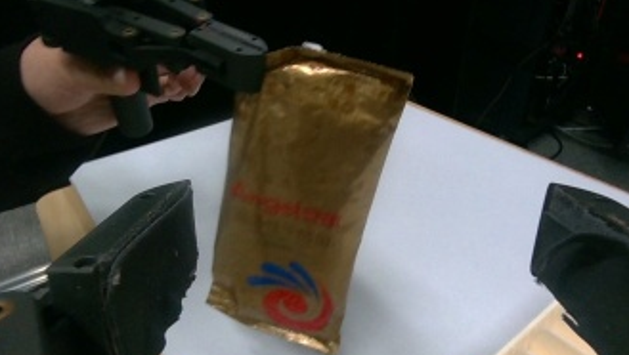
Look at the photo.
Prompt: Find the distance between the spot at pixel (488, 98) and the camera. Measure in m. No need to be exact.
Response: Approximately 1.62 m.

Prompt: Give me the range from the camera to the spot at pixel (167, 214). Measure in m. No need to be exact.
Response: Approximately 0.08 m.

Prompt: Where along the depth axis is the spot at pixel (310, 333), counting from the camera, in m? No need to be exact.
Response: Approximately 0.27 m.

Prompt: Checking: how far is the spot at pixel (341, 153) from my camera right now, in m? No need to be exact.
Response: Approximately 0.21 m.

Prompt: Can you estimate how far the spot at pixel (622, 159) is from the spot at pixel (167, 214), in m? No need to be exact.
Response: Approximately 2.11 m.

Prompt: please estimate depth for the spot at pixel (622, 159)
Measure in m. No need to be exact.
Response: Approximately 1.72 m.

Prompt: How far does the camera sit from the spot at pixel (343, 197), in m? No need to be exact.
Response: Approximately 0.22 m.

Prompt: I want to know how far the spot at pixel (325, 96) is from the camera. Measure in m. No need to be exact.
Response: Approximately 0.20 m.

